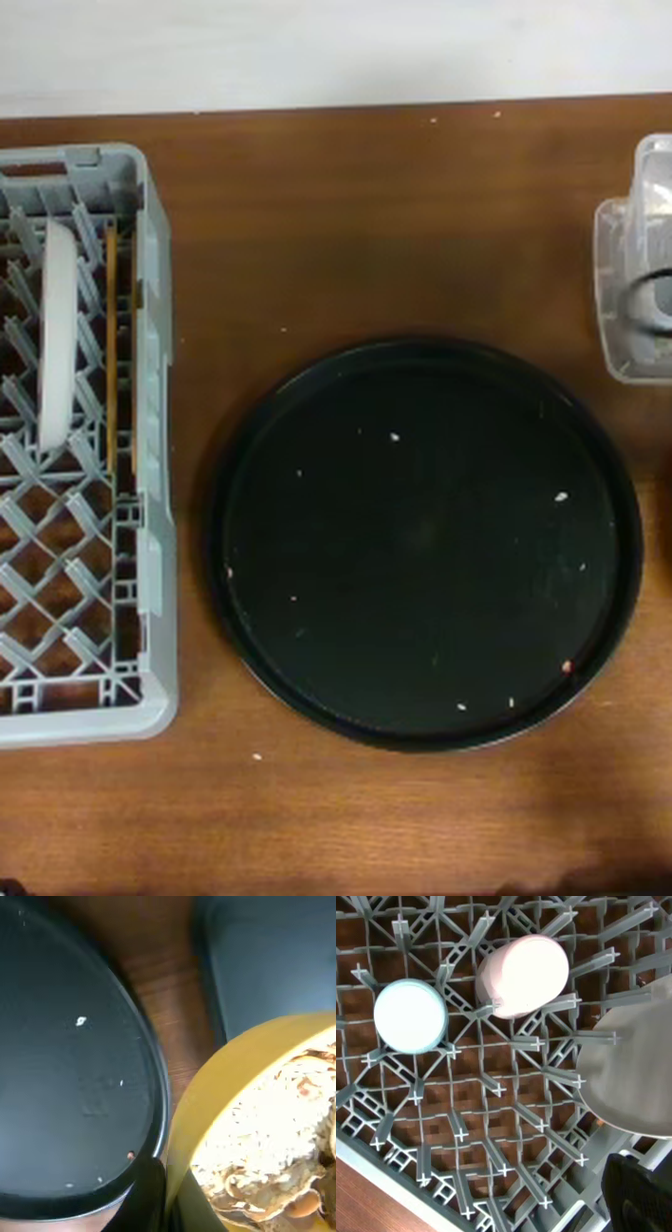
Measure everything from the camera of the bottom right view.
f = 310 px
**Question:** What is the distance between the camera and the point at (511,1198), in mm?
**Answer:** 384 millimetres

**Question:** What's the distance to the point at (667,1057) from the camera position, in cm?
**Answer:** 31.7 centimetres

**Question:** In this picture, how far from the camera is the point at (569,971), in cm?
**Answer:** 36.0 centimetres

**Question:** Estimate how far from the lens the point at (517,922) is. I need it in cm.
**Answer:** 34.8 centimetres

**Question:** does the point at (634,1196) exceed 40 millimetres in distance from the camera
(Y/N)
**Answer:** Y

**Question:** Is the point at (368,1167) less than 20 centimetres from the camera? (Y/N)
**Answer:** N

